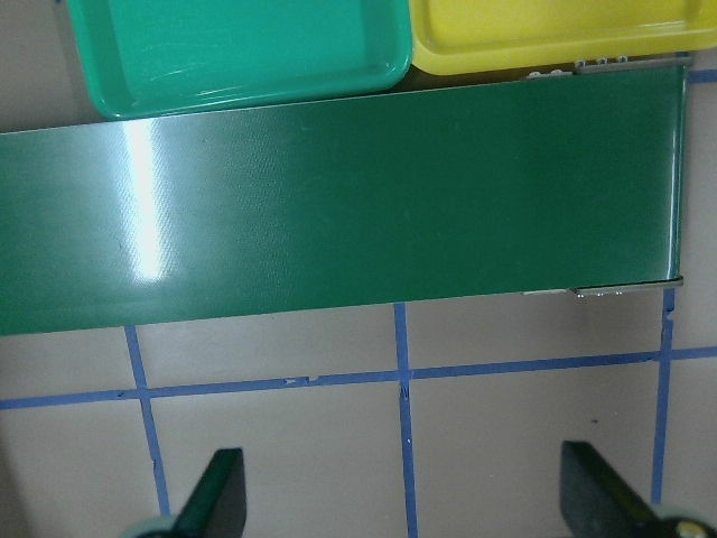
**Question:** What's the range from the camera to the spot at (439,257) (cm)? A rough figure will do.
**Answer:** 38cm

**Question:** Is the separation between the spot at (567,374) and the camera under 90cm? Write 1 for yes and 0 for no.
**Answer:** 1

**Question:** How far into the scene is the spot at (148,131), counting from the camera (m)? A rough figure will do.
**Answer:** 0.37m

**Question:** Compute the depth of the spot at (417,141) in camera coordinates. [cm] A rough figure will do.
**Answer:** 36cm

